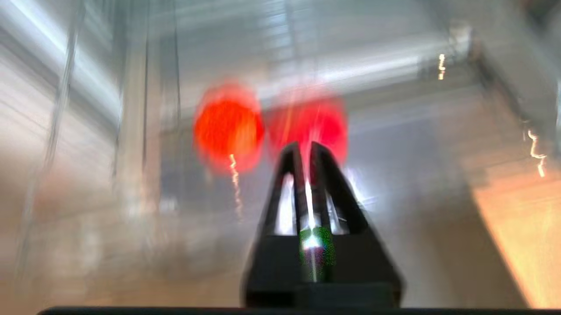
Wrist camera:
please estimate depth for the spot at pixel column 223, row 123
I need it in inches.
~11.1 in.

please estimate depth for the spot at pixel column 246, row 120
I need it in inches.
~11.1 in.

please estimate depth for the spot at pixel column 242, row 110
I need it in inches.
~11.2 in.

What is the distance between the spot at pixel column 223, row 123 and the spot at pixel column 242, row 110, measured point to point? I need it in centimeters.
~2.3 cm.

